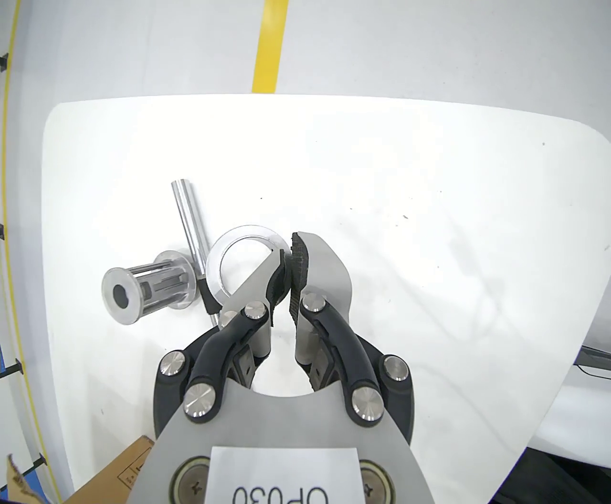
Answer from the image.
distance camera to the flanged slotted cylinder seen at (145, 288) - 17 centimeters
closest to lens, the surface at (184, 295) or the surface at (134, 467) - the surface at (184, 295)
distance camera to the surface at (425, 114) - 15 centimeters
viewer distance to the surface at (121, 50) - 104 centimeters
measured depth of the surface at (112, 109) - 23 centimeters
closest between the surface at (211, 313) and the surface at (76, 60) - the surface at (211, 313)
